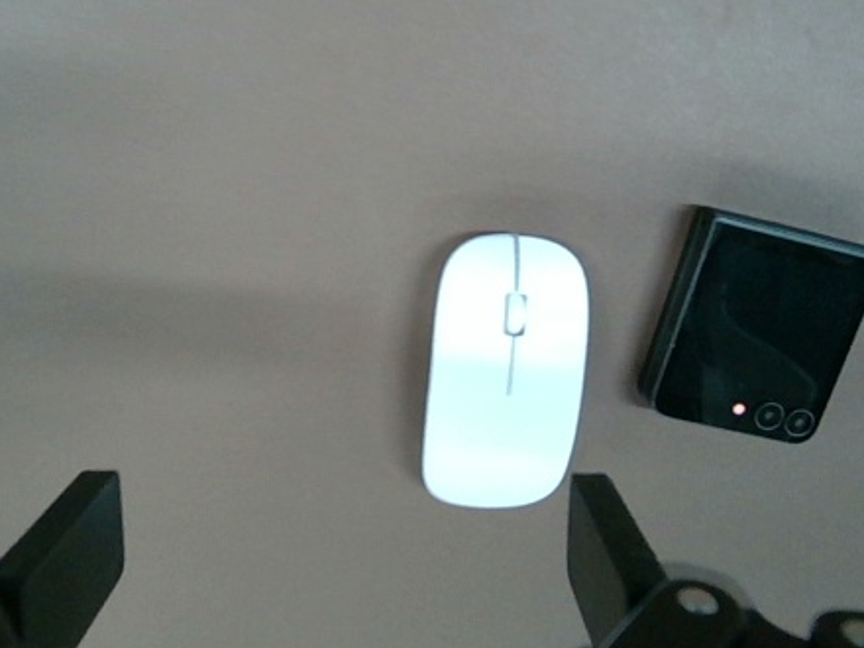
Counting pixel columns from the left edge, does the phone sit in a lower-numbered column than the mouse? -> No
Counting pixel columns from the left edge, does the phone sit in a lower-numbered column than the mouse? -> No
